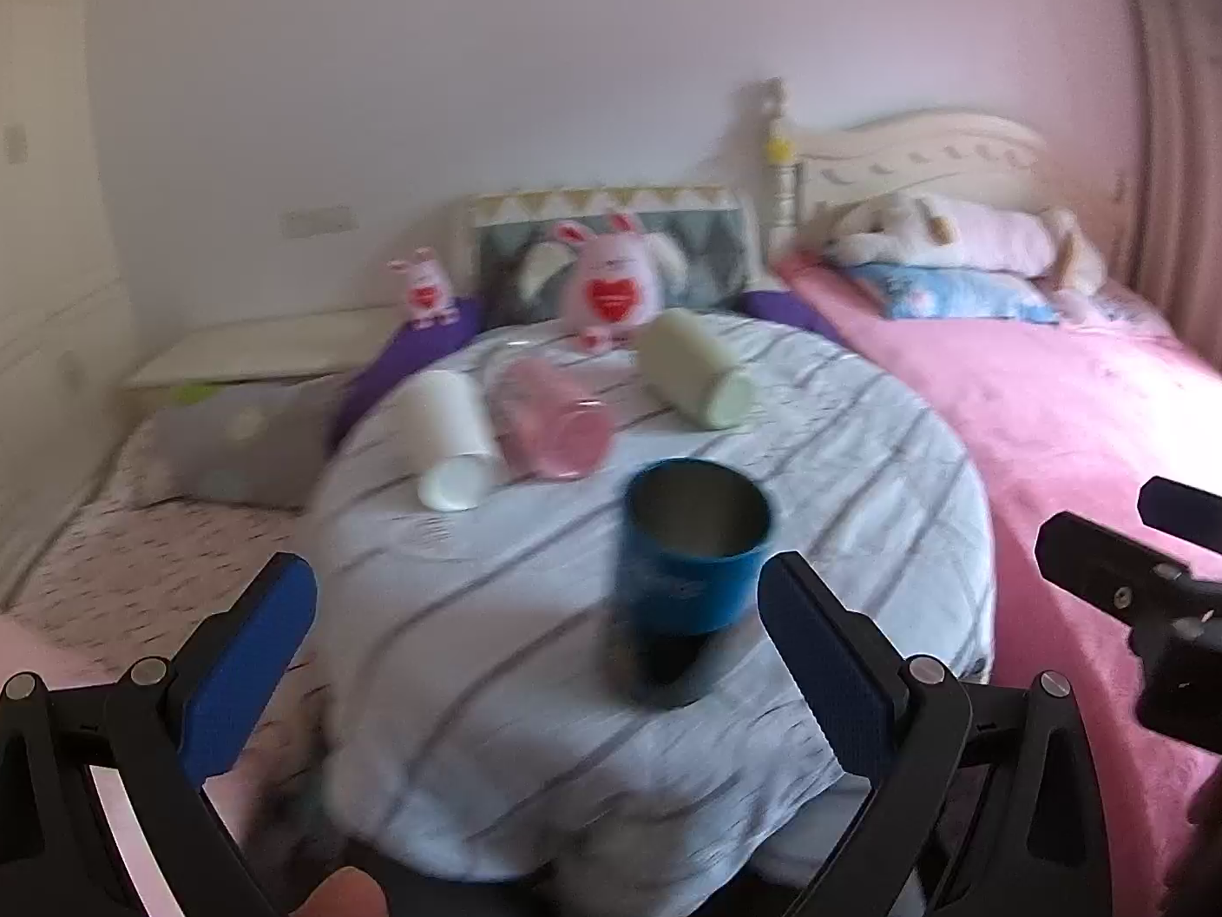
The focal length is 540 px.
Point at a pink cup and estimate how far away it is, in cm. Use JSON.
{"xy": [556, 428], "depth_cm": 37.5}
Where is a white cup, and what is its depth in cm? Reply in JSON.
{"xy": [441, 412], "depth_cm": 38.4}
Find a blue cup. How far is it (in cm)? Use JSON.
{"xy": [697, 526], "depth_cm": 22.7}
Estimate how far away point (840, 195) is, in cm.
124.0
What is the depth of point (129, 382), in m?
1.38
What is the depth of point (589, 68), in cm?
120.3
